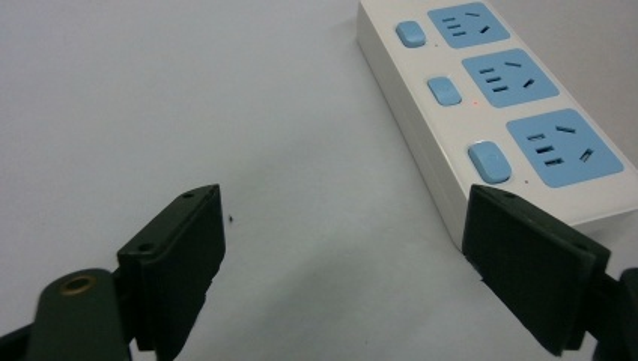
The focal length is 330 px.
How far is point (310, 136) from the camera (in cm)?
17.8
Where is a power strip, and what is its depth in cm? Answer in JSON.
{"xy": [498, 131], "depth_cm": 14.1}
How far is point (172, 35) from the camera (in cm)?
22.5
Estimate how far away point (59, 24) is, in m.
0.234
